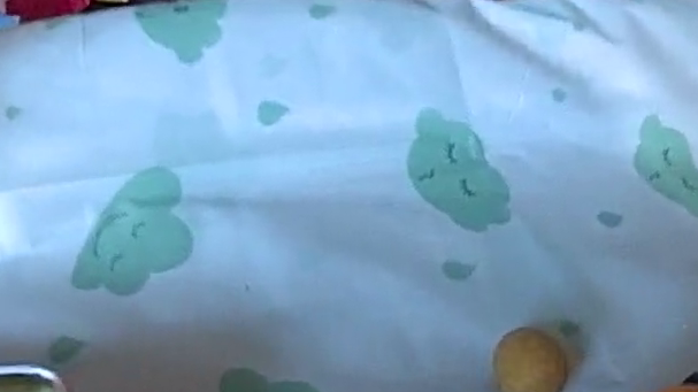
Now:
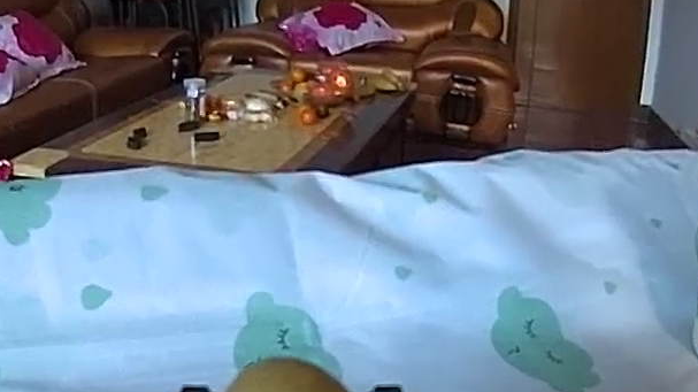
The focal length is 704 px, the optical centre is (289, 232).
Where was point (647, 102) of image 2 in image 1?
out of view
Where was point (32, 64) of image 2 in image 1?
out of view
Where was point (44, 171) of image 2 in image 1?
out of view
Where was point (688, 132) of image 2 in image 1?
out of view
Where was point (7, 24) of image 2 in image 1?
out of view
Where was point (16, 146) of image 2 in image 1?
out of view
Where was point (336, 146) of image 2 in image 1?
out of view
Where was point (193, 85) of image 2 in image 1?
out of view
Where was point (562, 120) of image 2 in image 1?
out of view
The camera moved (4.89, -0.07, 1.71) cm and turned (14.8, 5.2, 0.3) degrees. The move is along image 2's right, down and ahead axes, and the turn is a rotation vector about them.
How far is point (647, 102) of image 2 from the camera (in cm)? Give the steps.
Same point in image 1: out of view, so can't triangulate
Depth ≈ 389.4 cm
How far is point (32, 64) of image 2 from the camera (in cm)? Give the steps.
Same point in image 1: out of view, so can't triangulate
Depth ≈ 266.0 cm
